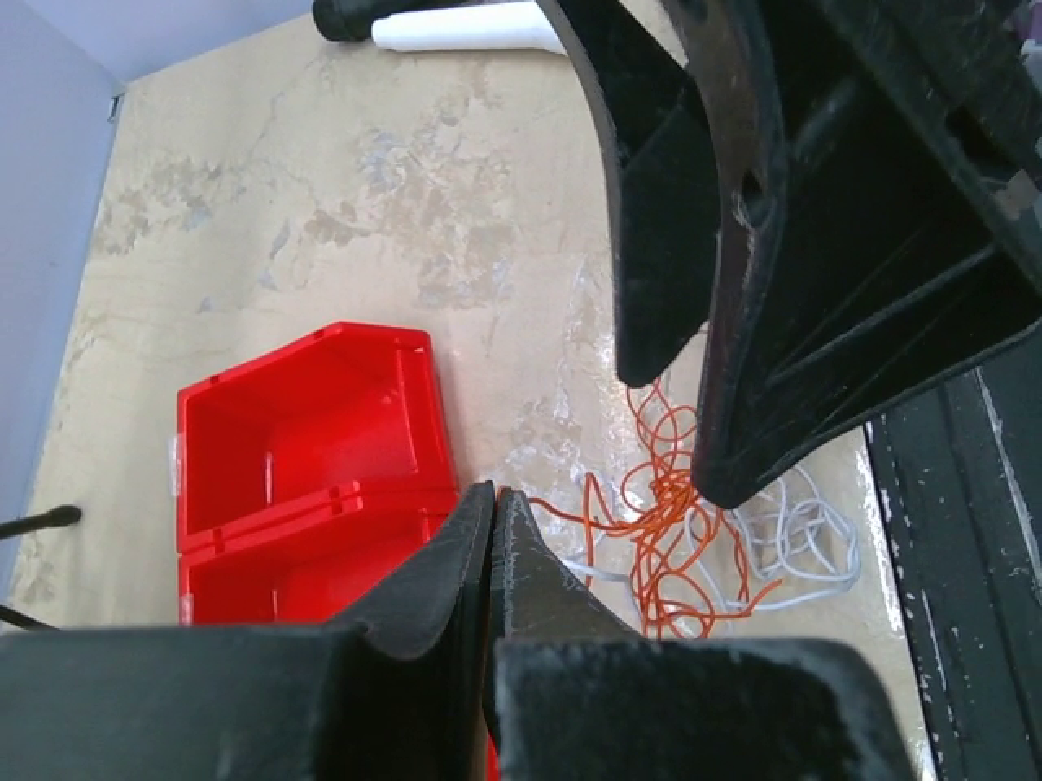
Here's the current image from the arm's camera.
What's the end-to-end length of the red tray at pixel (334,414)?
A: 18.1 centimeters B: 36.0 centimeters
Answer:
A
Let me know the depth of the red tray at pixel (334,414).
A: 86.6 centimeters B: 16.3 centimeters C: 28.4 centimeters D: 49.6 centimeters
Answer:
D
